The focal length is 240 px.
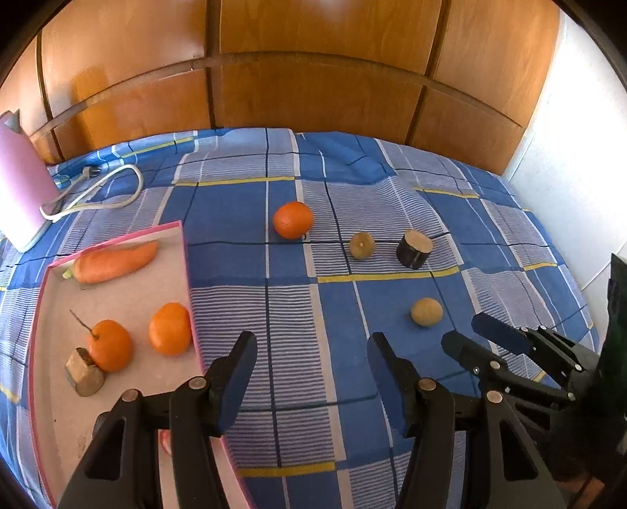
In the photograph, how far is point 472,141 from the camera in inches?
16.80

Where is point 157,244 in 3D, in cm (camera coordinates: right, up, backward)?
(-15.4, 2.8, -20.5)

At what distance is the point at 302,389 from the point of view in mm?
159

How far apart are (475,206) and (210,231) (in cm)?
41.0

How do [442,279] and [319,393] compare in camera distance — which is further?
[442,279]

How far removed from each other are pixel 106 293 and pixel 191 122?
12.98 inches

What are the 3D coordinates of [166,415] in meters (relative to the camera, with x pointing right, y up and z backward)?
(-0.050, -0.049, -0.061)

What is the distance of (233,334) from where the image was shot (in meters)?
0.179

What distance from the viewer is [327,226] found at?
26.2 cm

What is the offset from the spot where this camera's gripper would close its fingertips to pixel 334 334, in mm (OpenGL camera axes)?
(19, -15, -58)

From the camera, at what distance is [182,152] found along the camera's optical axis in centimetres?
32.9

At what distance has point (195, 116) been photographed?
1.062 ft

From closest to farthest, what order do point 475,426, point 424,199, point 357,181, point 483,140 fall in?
point 475,426 < point 424,199 < point 357,181 < point 483,140

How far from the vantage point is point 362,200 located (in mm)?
295

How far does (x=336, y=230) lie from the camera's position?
10.28 inches

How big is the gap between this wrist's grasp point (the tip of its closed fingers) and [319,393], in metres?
0.059

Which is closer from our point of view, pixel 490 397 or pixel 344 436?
pixel 490 397

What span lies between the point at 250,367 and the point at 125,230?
0.251m

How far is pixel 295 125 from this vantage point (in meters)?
0.381

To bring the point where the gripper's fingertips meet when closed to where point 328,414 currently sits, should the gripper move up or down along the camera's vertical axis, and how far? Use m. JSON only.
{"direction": "down", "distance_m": 0.065}

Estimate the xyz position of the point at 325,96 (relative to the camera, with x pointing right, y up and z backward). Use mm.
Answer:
(25, 310, -340)

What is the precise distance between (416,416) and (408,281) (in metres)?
0.183

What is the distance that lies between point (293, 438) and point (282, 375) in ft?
0.158

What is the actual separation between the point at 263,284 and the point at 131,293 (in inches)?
5.10

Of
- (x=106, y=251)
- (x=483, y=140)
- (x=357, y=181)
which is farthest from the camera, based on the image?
(x=483, y=140)

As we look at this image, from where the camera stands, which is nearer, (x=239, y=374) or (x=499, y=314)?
(x=239, y=374)

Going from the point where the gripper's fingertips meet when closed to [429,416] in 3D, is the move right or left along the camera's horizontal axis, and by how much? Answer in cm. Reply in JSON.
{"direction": "right", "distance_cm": 3.7}
